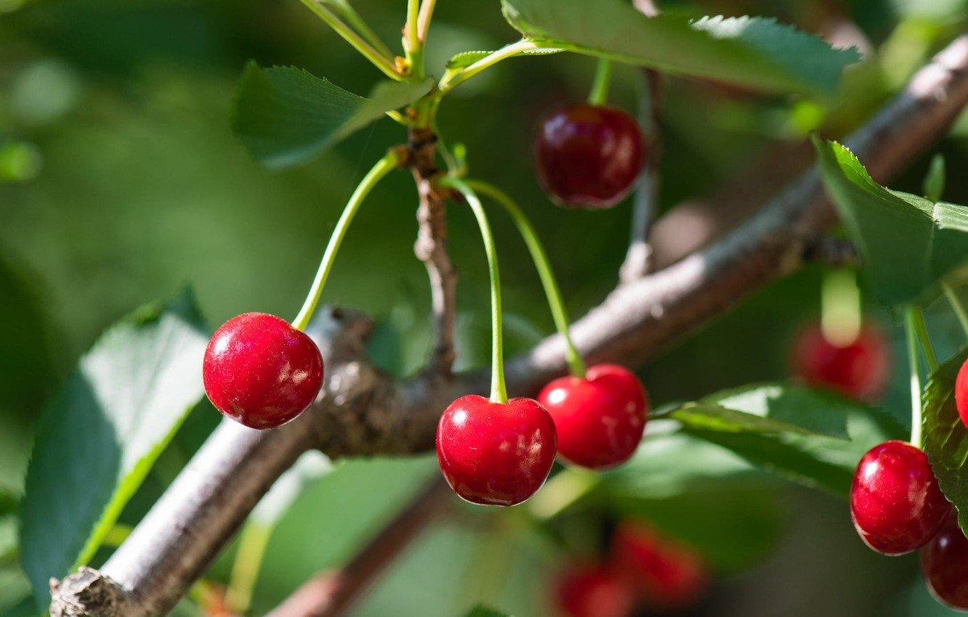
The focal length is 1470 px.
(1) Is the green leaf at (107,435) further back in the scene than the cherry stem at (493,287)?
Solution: Yep.
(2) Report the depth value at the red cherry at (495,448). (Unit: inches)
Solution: 10in.
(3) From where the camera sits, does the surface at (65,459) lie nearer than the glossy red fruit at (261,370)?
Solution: Nope.
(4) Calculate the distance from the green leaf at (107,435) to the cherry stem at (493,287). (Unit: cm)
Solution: 10cm.
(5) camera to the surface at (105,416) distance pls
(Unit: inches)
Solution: 12in.
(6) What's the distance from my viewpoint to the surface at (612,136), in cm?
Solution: 30cm.
